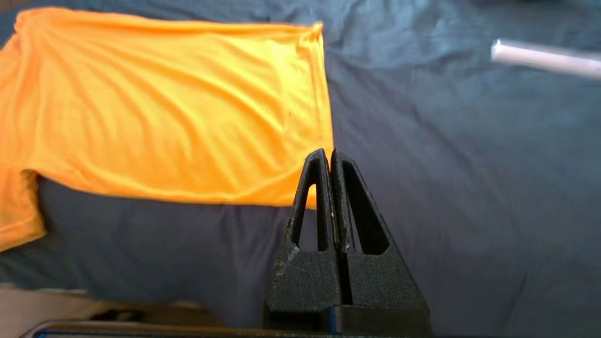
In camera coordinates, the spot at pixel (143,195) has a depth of 39.0 centimeters.
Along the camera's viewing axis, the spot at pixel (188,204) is 38.6 centimeters out.
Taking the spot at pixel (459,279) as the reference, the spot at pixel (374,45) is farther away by 18.5 centimeters.
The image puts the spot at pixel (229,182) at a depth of 39.0 centimeters.
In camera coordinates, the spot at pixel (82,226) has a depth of 38.9 centimeters.
